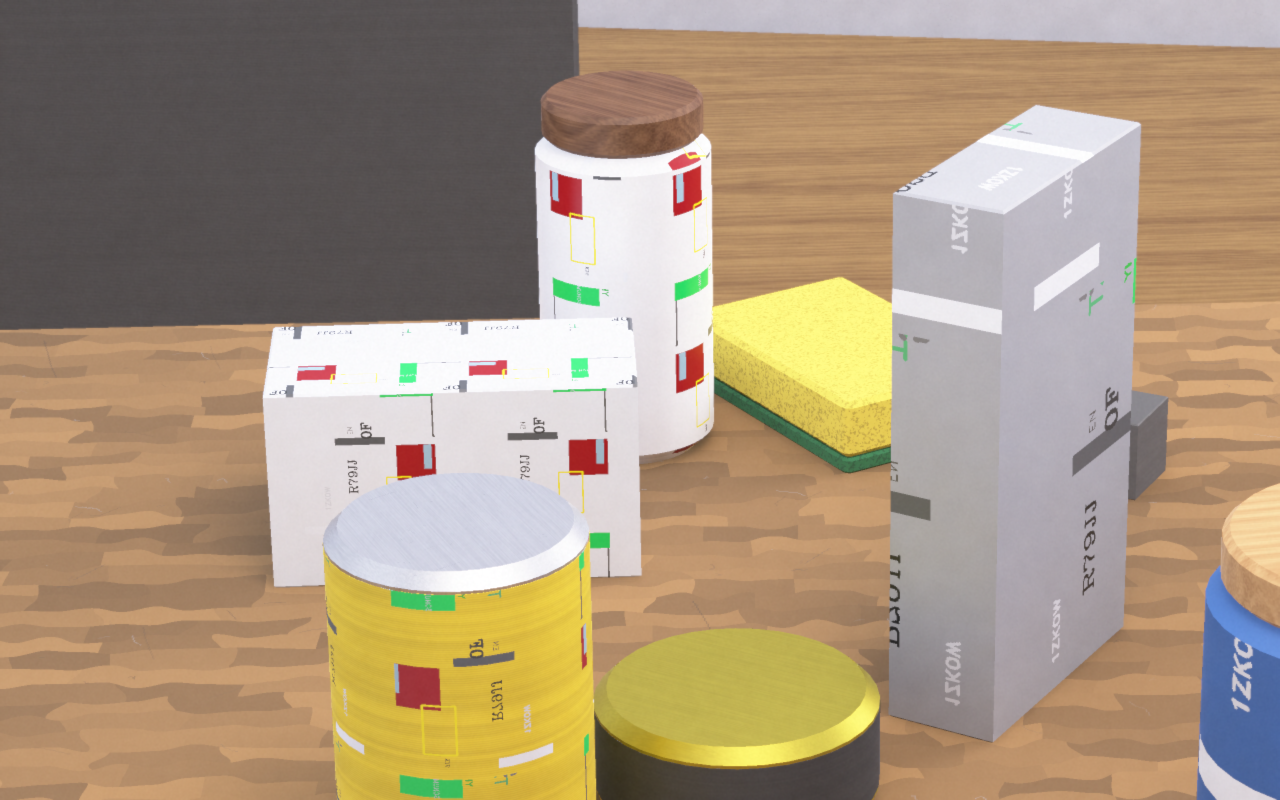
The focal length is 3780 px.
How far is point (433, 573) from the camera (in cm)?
101.9
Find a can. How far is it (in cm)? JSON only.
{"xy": [737, 721], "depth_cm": 109.7}
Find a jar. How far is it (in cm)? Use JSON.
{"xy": [633, 236], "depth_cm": 131.7}
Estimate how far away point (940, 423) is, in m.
1.126
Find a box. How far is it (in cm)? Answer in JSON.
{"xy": [1010, 416], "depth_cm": 112.0}
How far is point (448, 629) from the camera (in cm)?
102.1
